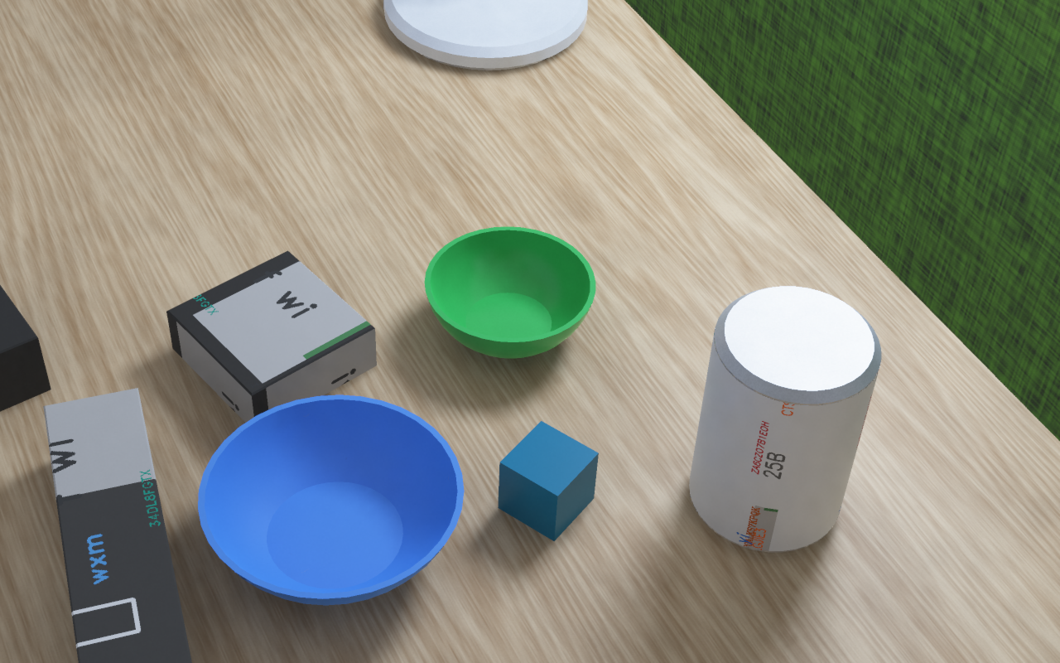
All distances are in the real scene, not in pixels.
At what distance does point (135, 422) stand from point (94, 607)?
0.106 m

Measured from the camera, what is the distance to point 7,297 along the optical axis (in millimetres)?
793

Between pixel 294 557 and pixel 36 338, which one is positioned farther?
pixel 36 338

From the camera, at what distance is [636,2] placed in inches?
56.57

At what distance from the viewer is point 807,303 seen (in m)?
0.707

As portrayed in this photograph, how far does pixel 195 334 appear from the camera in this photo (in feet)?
2.603

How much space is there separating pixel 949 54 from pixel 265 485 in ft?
1.897

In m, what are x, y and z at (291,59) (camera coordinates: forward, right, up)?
(1.020, -0.155, 0.177)

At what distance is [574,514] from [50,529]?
0.247 meters

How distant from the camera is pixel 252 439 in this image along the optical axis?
74.4cm

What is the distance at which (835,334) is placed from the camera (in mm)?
694

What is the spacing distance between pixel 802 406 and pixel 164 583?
28.3 cm

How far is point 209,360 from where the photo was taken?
78.9 centimetres

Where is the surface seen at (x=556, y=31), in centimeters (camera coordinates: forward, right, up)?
(102.3, 1.8, 19.6)

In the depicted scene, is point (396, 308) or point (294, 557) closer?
point (294, 557)

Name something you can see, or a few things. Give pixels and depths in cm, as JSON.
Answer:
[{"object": "bowl", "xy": [330, 499], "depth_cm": 75.2}, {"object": "can", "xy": [782, 417], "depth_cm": 67.5}]

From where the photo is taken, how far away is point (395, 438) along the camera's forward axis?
75.6cm

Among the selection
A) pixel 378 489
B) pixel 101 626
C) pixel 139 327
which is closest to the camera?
pixel 101 626
